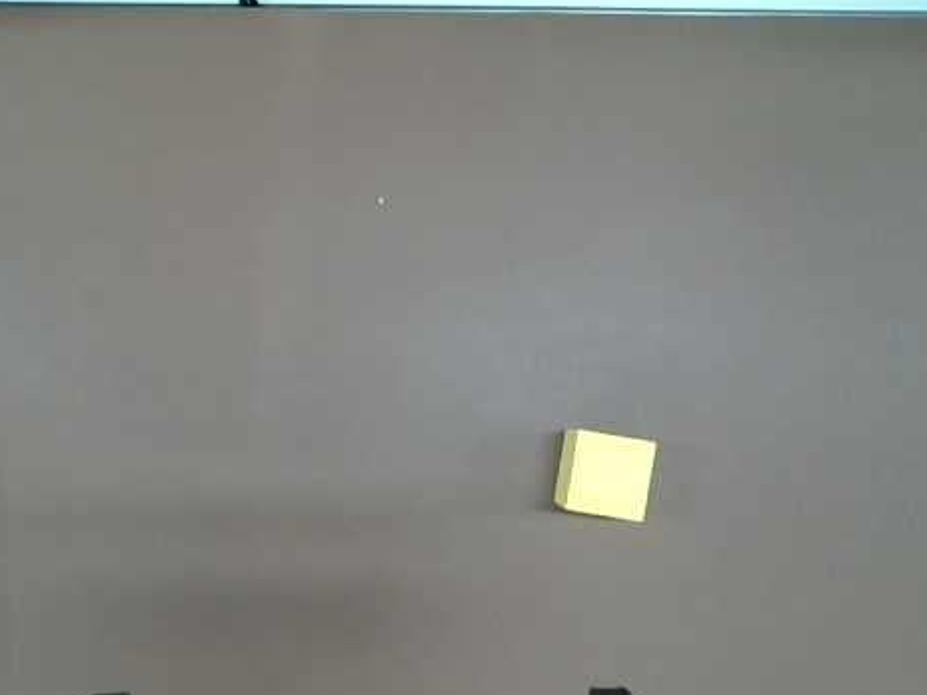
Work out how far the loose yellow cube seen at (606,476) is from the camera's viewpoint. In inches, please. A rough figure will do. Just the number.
23
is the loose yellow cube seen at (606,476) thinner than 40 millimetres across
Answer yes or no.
No
